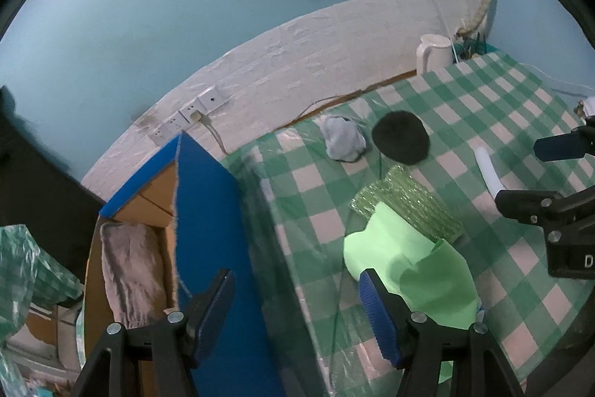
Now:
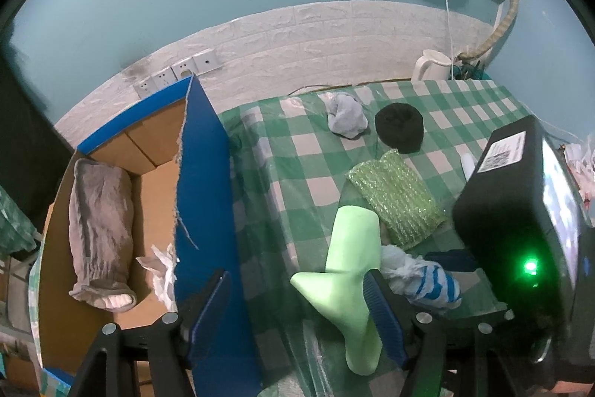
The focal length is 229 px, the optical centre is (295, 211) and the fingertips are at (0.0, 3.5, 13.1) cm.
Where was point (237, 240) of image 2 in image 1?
[255, 282]
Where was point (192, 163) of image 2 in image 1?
[190, 225]
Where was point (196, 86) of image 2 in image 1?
[187, 142]
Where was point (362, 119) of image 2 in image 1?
[358, 139]
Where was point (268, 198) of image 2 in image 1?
[275, 241]
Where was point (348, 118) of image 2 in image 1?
[342, 142]
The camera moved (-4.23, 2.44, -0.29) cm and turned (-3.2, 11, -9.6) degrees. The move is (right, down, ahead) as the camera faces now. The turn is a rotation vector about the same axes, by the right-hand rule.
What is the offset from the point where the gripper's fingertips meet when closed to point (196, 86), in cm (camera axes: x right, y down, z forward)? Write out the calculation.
In image 1: (187, 142)
Lens distortion: too large to triangulate
Estimated depth ≈ 19.3 cm
Right of the camera ≈ -10.1 cm
Down from the camera ≈ -12.8 cm
Offset = (right, down, depth) - fingertips = (-10.1, -12.8, 19.3) - (0.0, 3.5, 13.1) = (-10.1, -16.3, 6.2) cm
Between the fingers? no
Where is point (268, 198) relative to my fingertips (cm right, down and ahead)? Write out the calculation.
In image 1: (275, 241)
Lens distortion: small
Without the rotation = (275, 241) rotated by (3.2, -11, 9.6) degrees = (226, 221)
Parallax in x = 226 - 268 = -42 px
Pixels from centre = 226 - 295 = -69 px
Depth = (focal length × move right - pixels from centre × move ahead) / parallax = (229 × (-4.23) - (-69) × (-0.29)) / (-42) = (-968.67 - 20.01) / (-42) = -988.68 / (-42) = 23.5 cm
Right of the camera = (x - centre x) × depth / focal length = (268 - 295) × 23.5 / 229 = -2.8 cm
Down from the camera = (y - centre y) × depth / focal length = (198 - 211) × 23.5 / 229 = -1.3 cm
Offset = (right, down, depth) - fingertips = (-2.8, -1.3, 23.5) - (0.0, 3.5, 13.1) = (-2.8, -4.8, 10.4) cm
Between the fingers? no
